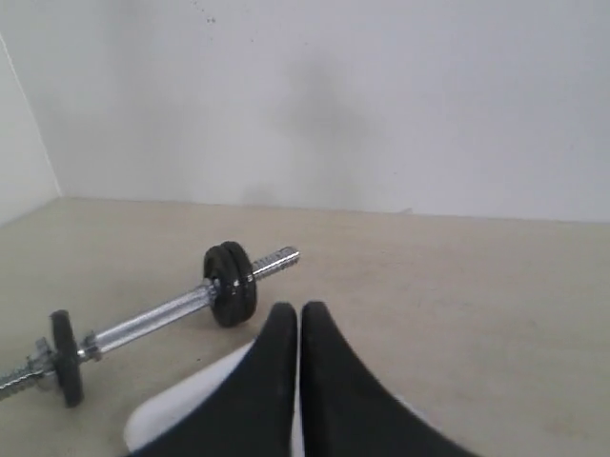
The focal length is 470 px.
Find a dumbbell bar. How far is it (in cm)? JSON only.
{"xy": [227, 289], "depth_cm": 50.5}
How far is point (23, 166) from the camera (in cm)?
104.8
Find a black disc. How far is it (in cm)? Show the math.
Pixel: (67, 364)
Endpoints: (59, 310), (72, 406)
Size in pixels = sqrt((72 - 59)^2 + (406 - 310)^2) = 97 px
Physical size ≈ 9.1 cm
Distance = focal length * physical size / size in pixels = 470 * 9.1 / 97 = 44.1 cm
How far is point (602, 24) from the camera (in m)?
0.513
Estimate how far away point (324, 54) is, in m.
0.675
